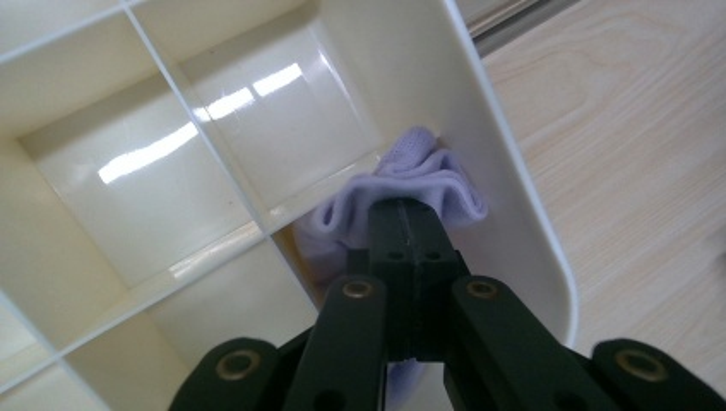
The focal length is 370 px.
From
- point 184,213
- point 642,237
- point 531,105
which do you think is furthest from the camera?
point 642,237

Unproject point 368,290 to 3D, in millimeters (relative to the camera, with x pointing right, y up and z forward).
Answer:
(1, -16, 68)

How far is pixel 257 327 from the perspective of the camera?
149mm

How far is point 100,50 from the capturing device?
9.7 centimetres

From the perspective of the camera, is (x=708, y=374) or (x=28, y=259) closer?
(x=28, y=259)

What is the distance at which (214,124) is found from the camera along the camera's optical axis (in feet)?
0.448

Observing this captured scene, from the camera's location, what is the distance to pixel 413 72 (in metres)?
0.105

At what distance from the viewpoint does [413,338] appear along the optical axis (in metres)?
0.080

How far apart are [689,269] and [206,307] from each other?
0.836ft

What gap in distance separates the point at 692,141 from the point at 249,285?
24.0 cm

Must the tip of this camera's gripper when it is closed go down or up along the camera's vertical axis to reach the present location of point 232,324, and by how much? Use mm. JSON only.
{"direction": "down", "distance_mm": 39}

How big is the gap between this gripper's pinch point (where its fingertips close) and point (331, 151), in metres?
0.051

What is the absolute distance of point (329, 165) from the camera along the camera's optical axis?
15.0cm

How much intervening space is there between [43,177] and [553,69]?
0.211 m

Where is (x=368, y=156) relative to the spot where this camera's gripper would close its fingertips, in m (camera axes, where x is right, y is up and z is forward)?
(-0.007, 0.028, 0.040)

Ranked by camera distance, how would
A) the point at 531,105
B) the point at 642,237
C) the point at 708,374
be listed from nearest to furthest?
the point at 531,105 → the point at 642,237 → the point at 708,374

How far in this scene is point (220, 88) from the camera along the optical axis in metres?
0.136

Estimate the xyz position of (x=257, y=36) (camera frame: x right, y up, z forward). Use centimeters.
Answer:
(-3.9, 6.3, 13.7)

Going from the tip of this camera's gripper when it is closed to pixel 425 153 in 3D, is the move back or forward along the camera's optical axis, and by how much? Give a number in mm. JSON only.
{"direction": "back", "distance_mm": 20}

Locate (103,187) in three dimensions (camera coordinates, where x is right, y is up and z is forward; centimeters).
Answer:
(-9.1, 0.6, 13.0)

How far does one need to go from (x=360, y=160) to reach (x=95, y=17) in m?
0.094

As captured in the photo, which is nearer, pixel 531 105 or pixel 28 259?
pixel 28 259

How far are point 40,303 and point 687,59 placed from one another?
0.951 ft

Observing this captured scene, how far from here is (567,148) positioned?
0.180 m

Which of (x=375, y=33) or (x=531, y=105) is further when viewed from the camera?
(x=531, y=105)

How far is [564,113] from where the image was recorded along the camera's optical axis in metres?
0.178

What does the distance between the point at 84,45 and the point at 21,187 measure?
0.054 m
